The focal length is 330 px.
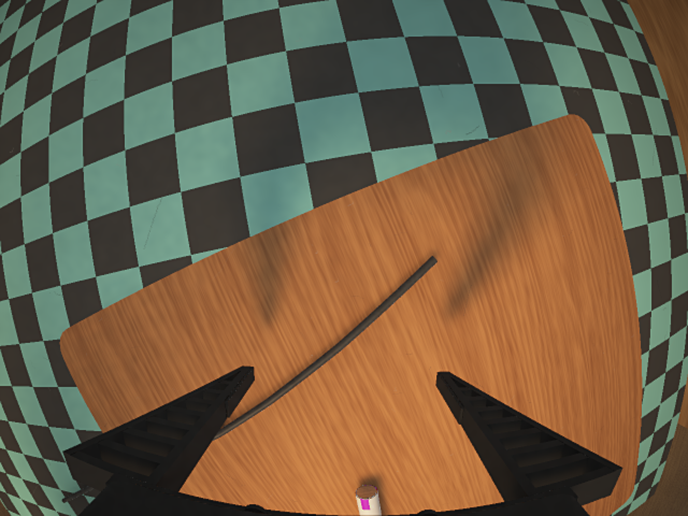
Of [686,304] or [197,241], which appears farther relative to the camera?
[686,304]

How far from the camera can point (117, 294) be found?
169mm

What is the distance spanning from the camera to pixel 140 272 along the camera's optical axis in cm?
17.0

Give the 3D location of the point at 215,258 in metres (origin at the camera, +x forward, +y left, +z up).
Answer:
(0.171, 0.069, 0.000)

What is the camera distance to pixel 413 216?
0.17 meters

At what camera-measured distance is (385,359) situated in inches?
7.02

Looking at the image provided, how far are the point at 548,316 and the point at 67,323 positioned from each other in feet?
1.04

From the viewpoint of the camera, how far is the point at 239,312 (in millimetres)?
173

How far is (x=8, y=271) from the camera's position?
163mm

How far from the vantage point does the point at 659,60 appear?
0.26m

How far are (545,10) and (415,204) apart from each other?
0.20 m

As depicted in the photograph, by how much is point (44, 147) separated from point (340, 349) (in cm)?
24.7

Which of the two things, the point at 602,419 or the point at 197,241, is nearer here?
the point at 197,241

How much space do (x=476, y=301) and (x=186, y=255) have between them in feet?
0.54

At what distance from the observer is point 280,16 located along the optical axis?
165 millimetres

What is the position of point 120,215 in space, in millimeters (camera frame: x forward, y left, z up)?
(167, 133, 25)
